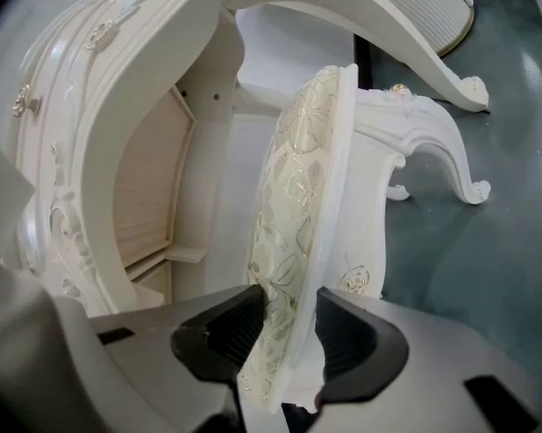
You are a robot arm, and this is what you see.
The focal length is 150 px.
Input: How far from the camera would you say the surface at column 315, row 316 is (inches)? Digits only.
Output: 3.6
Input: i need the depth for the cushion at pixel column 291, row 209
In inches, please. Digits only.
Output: 3.8
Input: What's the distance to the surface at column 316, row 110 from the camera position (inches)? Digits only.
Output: 3.6
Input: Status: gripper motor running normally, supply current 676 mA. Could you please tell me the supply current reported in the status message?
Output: 676 mA
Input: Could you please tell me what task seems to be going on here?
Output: Moving a piece of furniture
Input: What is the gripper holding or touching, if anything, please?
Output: The edge of a padded floral seat
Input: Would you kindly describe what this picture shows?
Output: A two-fingered gripper is at the edge of a cream floral padded seat with curved white legs, beside ornate white furniture on a grey-green floor.
